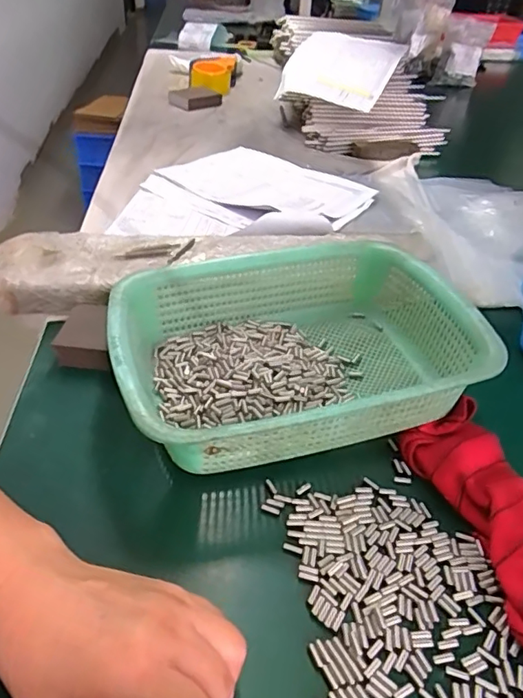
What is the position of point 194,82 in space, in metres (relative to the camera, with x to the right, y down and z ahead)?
(-0.153, -0.608, 1.236)

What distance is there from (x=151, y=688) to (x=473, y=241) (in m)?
0.682

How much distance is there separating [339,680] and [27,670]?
169 millimetres

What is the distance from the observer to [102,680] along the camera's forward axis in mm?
234

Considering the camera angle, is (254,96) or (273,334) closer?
(273,334)

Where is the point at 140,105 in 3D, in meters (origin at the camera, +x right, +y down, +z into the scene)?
(-0.260, -0.524, 1.165)

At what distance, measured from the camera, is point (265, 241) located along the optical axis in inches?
25.43

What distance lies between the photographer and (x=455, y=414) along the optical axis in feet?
1.454

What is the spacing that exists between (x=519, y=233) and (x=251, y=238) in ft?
1.232

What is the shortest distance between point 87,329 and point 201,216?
29.6 centimetres

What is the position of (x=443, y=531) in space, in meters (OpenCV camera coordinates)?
(0.131, 0.131, 0.388)

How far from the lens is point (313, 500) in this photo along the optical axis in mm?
402

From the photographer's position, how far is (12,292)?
1.739 feet

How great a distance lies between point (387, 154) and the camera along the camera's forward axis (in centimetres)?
99.8

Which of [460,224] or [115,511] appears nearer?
[115,511]

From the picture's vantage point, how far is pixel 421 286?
0.518m

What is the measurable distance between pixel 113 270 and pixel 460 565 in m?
0.415

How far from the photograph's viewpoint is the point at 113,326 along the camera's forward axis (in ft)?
1.399

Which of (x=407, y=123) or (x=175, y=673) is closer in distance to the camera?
(x=175, y=673)

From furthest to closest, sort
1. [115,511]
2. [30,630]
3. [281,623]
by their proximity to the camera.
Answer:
[115,511]
[281,623]
[30,630]

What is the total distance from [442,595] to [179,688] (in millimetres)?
187

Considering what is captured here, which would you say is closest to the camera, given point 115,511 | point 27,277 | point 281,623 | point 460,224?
point 281,623

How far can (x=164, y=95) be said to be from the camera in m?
1.187
